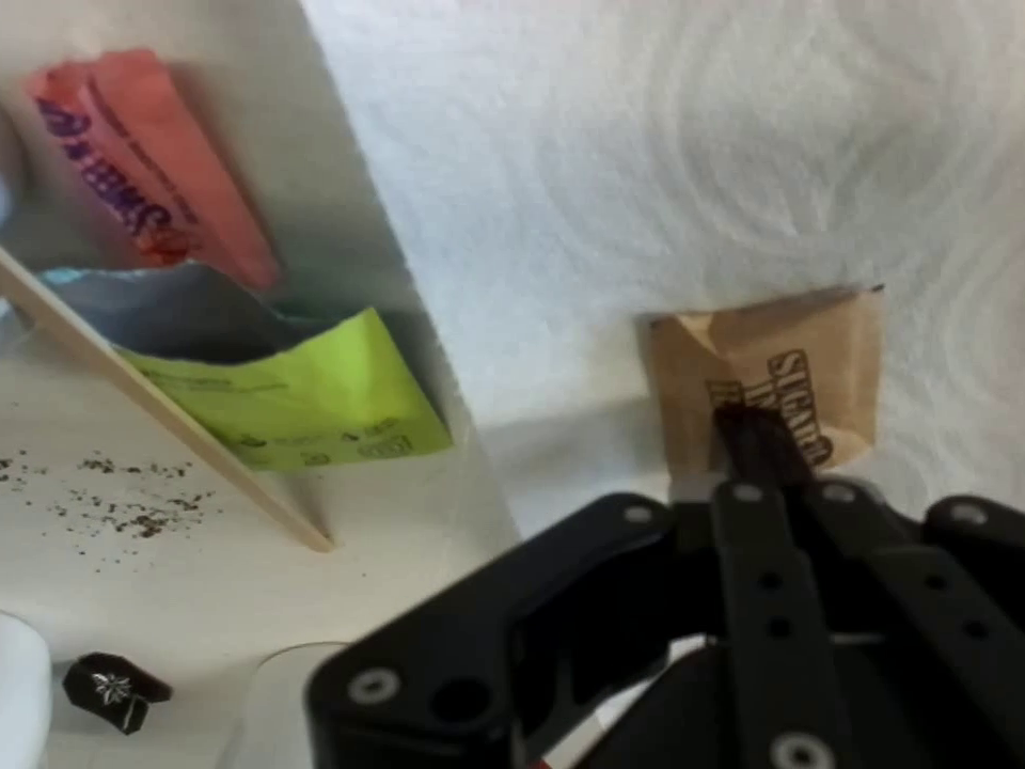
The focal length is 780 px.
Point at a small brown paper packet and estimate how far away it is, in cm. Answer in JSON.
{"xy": [783, 356], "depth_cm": 15.7}
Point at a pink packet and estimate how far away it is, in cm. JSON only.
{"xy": [123, 126], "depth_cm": 13.1}
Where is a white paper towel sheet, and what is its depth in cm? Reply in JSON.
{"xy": [1002, 156], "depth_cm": 14.1}
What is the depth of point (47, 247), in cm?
15.6
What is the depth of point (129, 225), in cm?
14.3
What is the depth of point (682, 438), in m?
0.173
